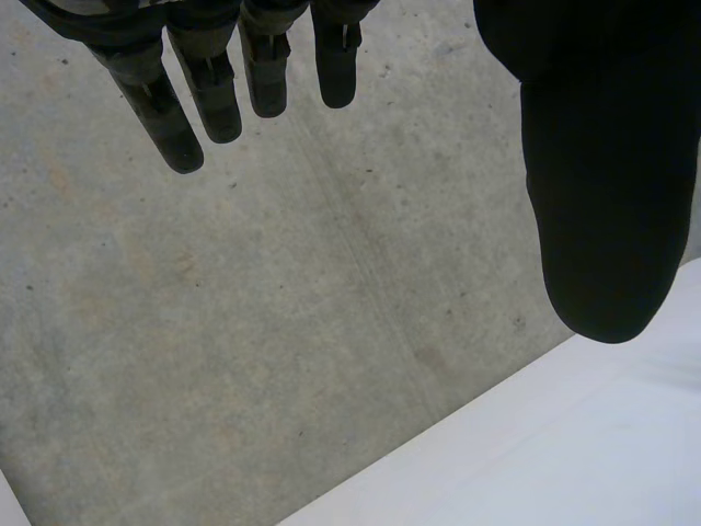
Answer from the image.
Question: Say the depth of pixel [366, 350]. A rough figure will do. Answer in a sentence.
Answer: Its depth is about 27 in.

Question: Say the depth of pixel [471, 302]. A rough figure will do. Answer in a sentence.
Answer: Its depth is about 29 in.

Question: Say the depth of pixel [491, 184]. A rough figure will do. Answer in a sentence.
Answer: Its depth is about 30 in.

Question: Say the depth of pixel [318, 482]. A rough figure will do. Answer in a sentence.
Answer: Its depth is about 26 in.

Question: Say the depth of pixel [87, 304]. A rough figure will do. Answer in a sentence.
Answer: Its depth is about 24 in.

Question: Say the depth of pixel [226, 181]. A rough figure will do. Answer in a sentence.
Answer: Its depth is about 26 in.

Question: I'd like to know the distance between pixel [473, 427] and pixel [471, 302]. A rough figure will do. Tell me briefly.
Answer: Just about 8 in.

